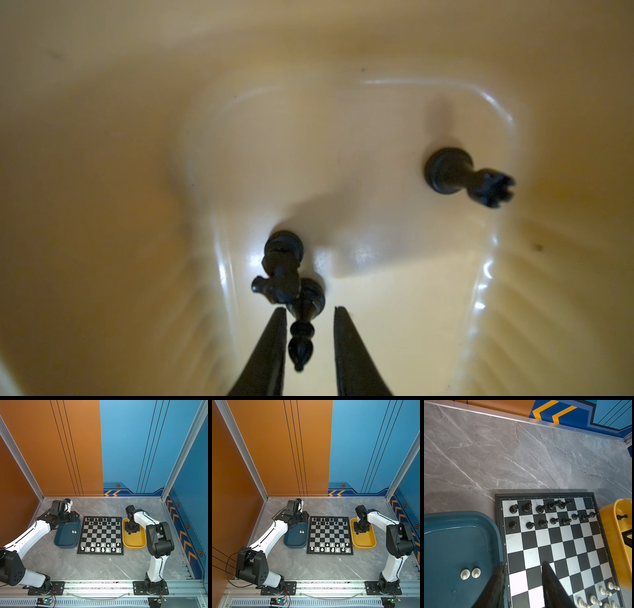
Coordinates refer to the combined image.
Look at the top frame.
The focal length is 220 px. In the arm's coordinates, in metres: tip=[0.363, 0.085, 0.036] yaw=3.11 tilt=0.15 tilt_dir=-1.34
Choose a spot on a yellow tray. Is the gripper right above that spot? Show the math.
Yellow tray: at (103, 138)
Going straight down, the gripper lands at: (307, 318)
Offset right in the picture ≈ -0.049 m
Offset up in the picture ≈ 0.072 m
Picture right, in the arm's axes = (cos(yaw), sin(yaw)) = (cos(3.11), sin(3.11)) = (-1.000, 0.032)
Picture up, in the arm's axes = (-sin(yaw), cos(yaw)) = (-0.032, -1.000)
Move = offset right × picture right + offset up × picture up = -0.049 × (-1.000, 0.032) + 0.072 × (-0.032, -1.000) = (0.047, -0.074) m
Goal = tip + move = (0.363, 0.085) + (0.047, -0.074) = (0.410, 0.011) m
Distance to move = √(0.047² + (-0.074)²) = 0.088 m
Lined up (within 0.02 m)? 0.088 ≥ 0.02, so no
